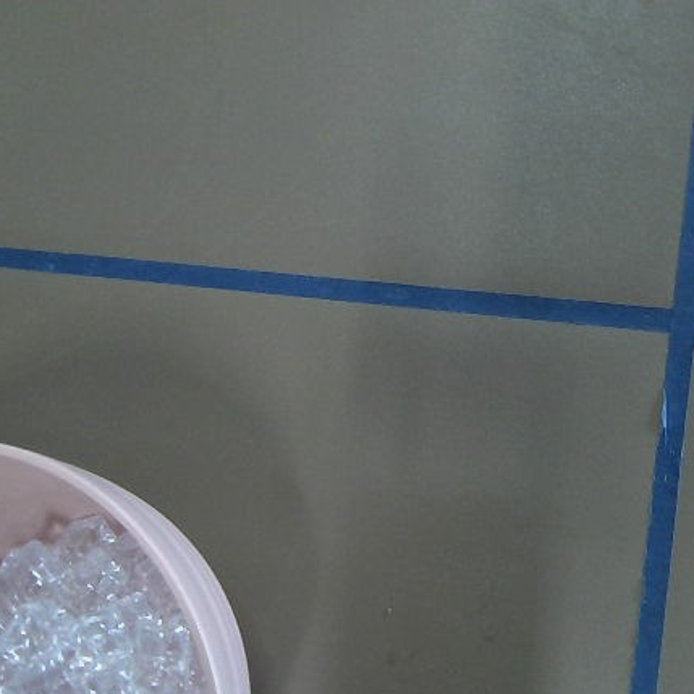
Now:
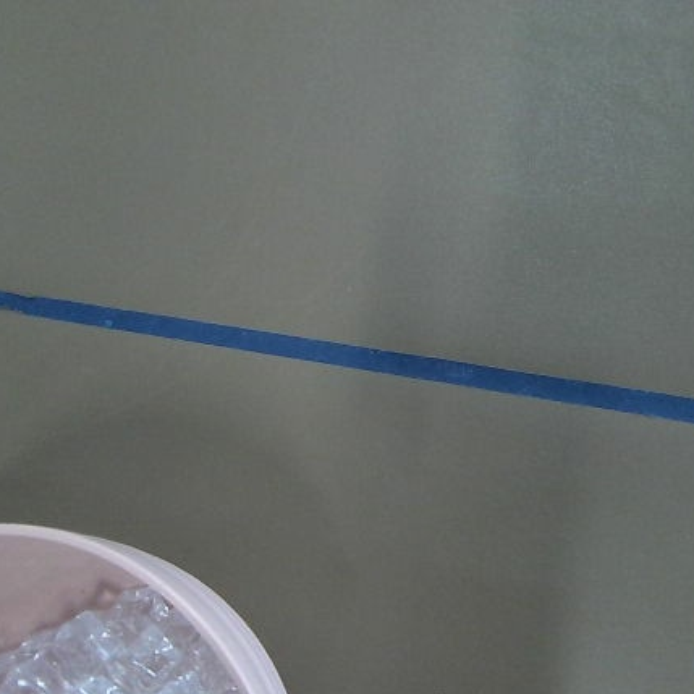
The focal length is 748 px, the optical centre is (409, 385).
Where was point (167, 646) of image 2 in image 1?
[114, 568]
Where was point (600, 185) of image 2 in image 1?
[523, 102]
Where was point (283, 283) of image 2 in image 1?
[219, 217]
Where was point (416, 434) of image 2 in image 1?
[354, 356]
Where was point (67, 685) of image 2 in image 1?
[15, 609]
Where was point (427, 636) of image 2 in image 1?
[372, 551]
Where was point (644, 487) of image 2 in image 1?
[576, 393]
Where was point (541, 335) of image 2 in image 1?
[471, 252]
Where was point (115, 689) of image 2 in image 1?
[63, 611]
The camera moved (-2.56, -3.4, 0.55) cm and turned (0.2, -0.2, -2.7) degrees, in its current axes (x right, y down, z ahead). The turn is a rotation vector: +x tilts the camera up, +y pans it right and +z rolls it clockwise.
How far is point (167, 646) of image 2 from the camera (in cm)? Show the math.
Match in image 1: (114, 568)
Lens distortion: small
With the camera's turn undone = (114, 568) rotated by (-0.2, 0.2, 2.7) degrees = (108, 556)
Disparity in y = 556 - 646 = -90 px
Pixels from centre = 556 - 385 = 171 px
Depth = (focal length · move down - pixels from centre · move ahead) / disparity = (748 · (-3.4) - 171 · 0.55) / (-90) = (-2543.2 - 94.05) / (-90) = -2637.25 / (-90) = 29.3 cm
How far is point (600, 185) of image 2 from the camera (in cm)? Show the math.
Match in image 1: (523, 102)
Lens distortion: small
With the camera's turn undone = (523, 102) rotated by (-0.2, 0.2, 2.7) degrees = (539, 111)
Disparity in y = 111 - 185 = -74 px
Pixels from centre = 111 - 385 = -274 px
Depth = (focal length · move down - pixels from centre · move ahead) / disparity = (748 · (-3.4) - (-274) · 0.55) / (-74) = (-2543.2 - (-150.7)) / (-74) = -2392.5 / (-74) = 32.3 cm
